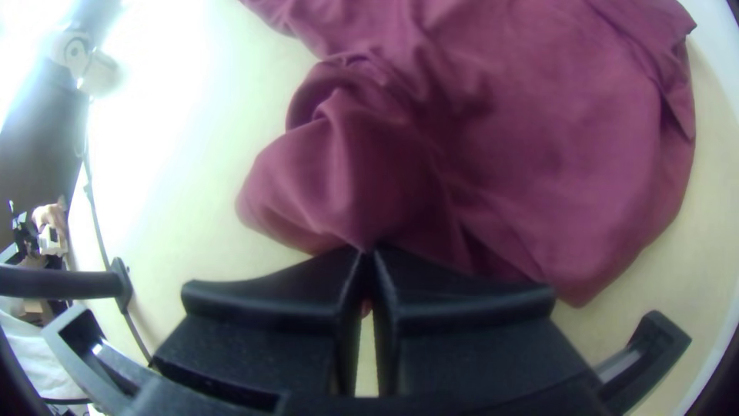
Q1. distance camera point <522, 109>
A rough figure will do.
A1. 13 centimetres.

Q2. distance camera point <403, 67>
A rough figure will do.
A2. 14 centimetres.

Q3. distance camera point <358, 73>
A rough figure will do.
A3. 13 centimetres.

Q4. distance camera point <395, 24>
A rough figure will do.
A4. 15 centimetres.

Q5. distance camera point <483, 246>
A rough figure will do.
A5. 11 centimetres.

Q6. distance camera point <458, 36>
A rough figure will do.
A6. 14 centimetres.

